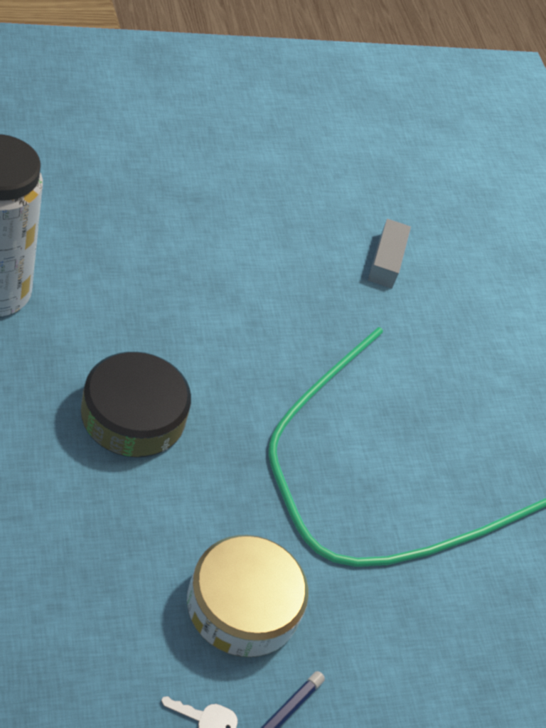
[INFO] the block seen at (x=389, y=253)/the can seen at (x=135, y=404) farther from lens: the block
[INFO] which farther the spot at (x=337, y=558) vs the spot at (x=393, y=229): the spot at (x=393, y=229)
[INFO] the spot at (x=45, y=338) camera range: 1.042 m
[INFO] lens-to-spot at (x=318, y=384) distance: 1.065 m
